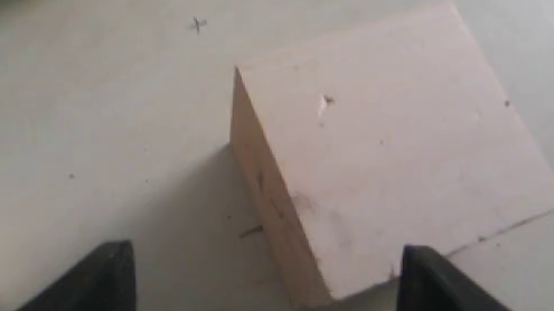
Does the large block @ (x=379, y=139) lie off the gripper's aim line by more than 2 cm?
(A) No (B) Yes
B
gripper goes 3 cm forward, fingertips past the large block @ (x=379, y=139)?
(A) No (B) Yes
A
